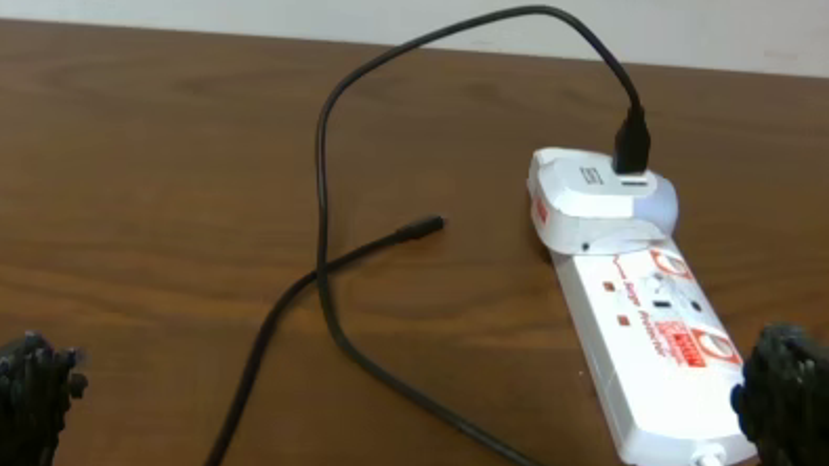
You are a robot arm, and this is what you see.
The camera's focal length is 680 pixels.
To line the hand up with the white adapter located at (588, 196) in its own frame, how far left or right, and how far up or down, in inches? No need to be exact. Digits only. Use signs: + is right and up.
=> (4, -4)
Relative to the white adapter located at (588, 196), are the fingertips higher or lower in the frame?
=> lower
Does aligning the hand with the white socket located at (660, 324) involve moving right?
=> yep
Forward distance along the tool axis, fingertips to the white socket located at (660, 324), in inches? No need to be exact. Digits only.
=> 7
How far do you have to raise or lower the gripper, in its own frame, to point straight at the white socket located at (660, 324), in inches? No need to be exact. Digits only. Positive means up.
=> -5
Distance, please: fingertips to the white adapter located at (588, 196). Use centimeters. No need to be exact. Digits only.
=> 27
